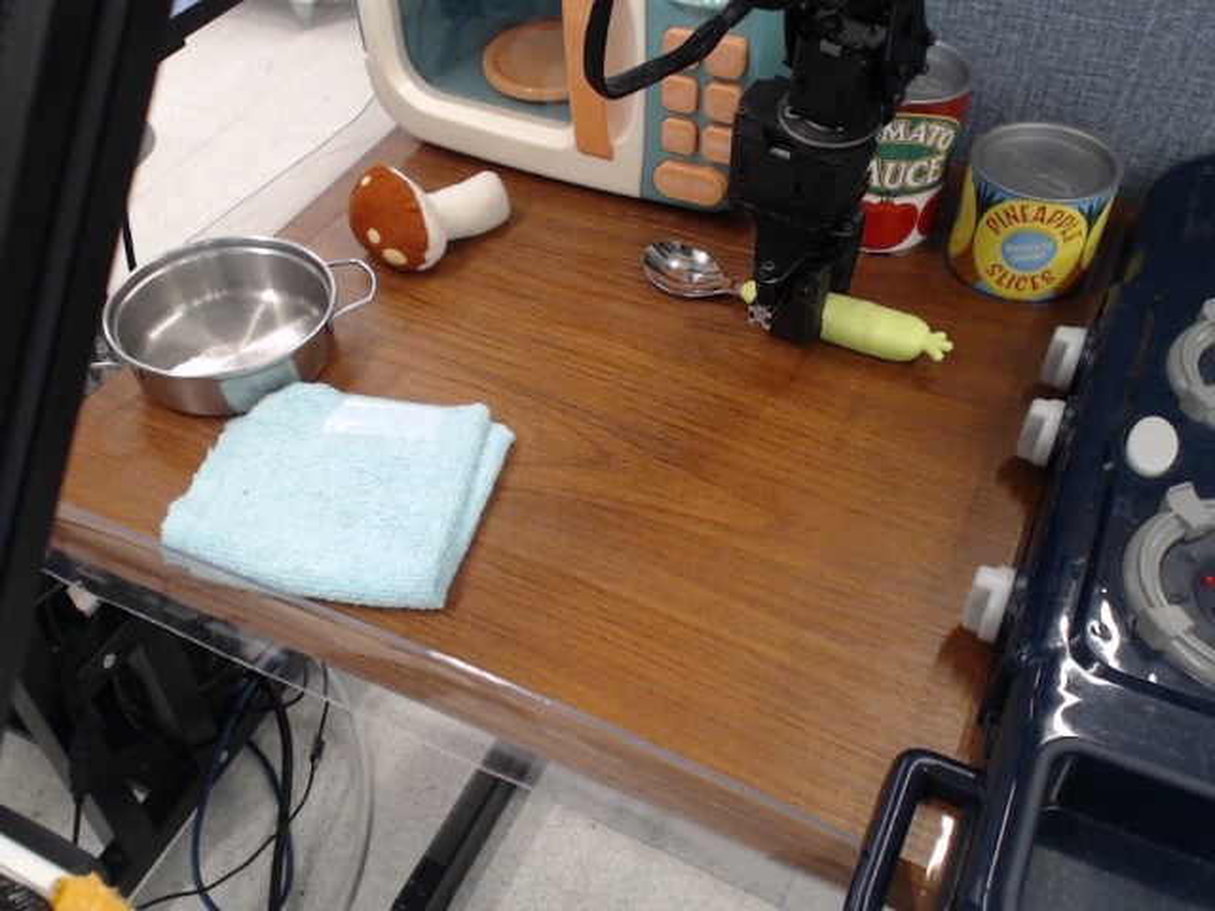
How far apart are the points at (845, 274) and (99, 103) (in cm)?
40.4
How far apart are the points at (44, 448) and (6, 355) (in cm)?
1.7
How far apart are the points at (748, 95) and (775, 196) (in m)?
0.041
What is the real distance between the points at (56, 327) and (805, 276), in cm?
35.4
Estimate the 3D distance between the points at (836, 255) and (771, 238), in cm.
5.8
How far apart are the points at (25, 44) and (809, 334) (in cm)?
39.3
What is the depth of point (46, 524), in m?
0.173
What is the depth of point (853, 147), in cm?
43.5
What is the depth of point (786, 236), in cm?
46.7
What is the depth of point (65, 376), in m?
0.166
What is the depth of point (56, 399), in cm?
16.6
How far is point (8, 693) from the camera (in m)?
0.179
